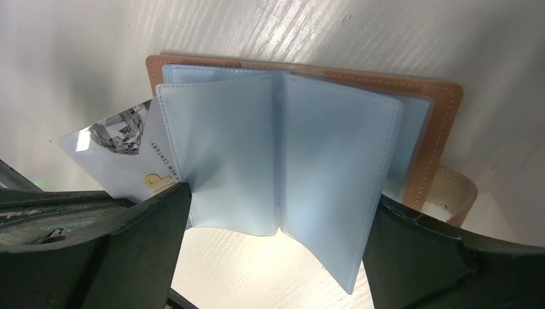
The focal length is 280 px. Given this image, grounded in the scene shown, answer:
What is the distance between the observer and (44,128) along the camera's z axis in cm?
22.9

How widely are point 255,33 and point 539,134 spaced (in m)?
0.13

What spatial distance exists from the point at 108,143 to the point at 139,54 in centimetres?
6.9

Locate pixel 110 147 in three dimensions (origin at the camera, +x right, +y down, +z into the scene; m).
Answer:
(-0.072, -0.004, 0.125)

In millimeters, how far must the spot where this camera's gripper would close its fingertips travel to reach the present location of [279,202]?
15

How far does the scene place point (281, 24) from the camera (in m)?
0.13

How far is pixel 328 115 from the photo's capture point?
0.12 metres

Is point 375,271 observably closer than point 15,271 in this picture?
No

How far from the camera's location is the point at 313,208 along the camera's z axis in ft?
0.46

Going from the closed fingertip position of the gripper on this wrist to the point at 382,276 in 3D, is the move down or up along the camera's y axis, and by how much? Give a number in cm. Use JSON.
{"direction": "down", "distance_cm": 2.9}

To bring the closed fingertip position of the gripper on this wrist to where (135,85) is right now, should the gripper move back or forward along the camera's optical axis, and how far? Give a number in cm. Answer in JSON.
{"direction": "forward", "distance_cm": 2.6}

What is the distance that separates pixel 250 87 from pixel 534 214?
0.14m

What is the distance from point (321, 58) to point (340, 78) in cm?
1.3

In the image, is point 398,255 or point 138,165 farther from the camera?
point 138,165

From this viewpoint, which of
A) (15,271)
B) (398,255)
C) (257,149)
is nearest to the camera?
(15,271)

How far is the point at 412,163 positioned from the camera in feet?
0.44

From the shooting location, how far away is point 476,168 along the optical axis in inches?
5.07

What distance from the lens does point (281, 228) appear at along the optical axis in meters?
0.17

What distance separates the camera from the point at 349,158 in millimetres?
117

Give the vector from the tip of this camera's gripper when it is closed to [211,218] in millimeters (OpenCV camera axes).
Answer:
(-33, 20, 11)

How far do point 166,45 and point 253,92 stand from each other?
0.225 feet

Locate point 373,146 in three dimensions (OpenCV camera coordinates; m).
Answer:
(0.040, -0.004, 0.108)

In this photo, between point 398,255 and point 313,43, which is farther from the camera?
point 313,43

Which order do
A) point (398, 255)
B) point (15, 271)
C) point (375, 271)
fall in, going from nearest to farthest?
point (15, 271) → point (398, 255) → point (375, 271)

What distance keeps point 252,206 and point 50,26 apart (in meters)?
0.17

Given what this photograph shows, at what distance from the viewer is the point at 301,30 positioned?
0.13m

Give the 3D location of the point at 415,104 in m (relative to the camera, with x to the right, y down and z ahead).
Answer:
(0.063, -0.022, 0.121)
